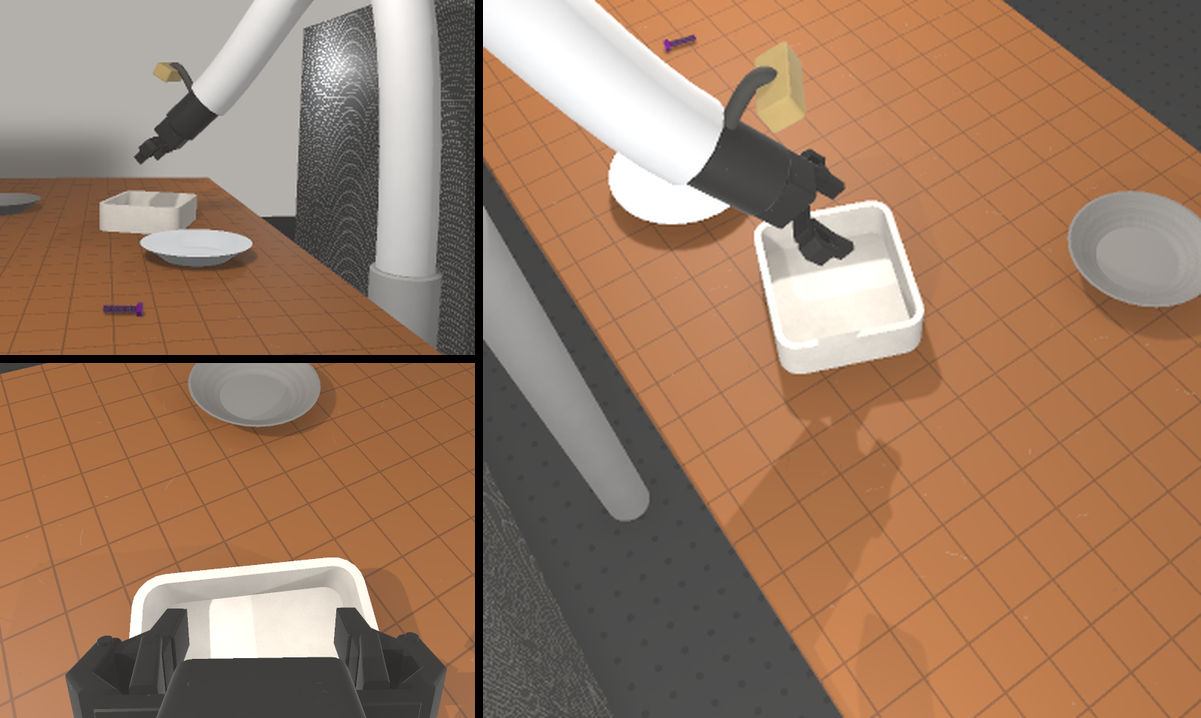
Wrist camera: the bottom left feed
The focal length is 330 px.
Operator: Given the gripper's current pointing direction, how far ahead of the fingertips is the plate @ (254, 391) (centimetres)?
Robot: 31.1
